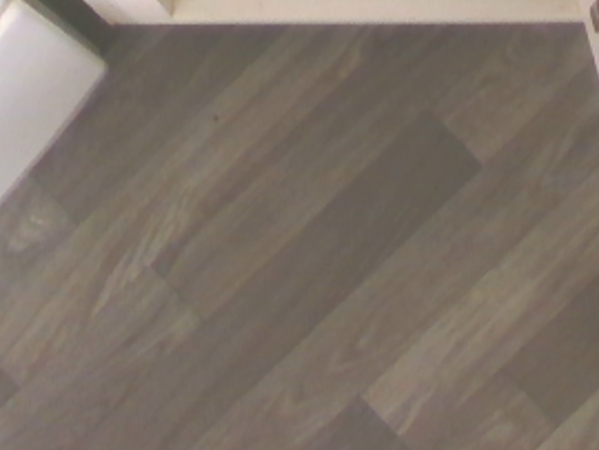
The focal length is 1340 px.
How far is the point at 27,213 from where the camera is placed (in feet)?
3.644

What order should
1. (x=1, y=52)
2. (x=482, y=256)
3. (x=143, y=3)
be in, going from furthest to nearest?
(x=482, y=256) > (x=143, y=3) > (x=1, y=52)

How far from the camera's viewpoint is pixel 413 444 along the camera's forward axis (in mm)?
1082

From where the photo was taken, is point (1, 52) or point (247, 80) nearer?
point (1, 52)

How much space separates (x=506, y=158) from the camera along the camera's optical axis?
1.083 m

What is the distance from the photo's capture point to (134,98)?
1.106 m

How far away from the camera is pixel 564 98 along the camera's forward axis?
1081mm

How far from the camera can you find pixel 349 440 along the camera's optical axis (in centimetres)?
108.6

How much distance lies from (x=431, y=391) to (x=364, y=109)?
0.771ft

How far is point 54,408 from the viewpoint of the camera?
110.6cm

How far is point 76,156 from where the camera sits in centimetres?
110.9

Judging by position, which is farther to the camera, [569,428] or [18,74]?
[569,428]

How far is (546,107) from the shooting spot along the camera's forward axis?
3.550ft

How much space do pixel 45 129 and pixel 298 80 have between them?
0.217 meters

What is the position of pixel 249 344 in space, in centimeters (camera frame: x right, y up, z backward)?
(-4.0, -9.7, -109.5)

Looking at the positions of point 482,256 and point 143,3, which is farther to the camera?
point 482,256

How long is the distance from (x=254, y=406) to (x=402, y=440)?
4.83 inches

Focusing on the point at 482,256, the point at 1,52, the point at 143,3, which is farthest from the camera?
the point at 482,256

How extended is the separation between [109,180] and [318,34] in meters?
0.209

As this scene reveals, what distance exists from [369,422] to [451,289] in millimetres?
126

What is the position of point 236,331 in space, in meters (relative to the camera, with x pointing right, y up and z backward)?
(-0.051, -0.086, -1.096)

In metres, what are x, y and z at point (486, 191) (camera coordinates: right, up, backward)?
(0.152, 0.027, -1.083)

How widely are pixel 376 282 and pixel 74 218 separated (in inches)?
9.92
